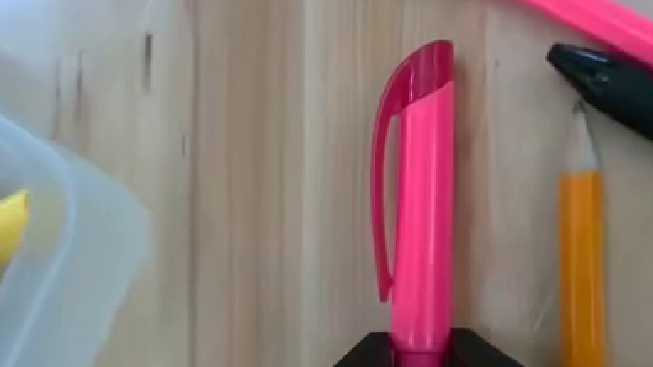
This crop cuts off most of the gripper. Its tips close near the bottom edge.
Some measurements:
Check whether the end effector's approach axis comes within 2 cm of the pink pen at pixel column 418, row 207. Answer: no
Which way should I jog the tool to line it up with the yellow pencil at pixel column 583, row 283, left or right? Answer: right
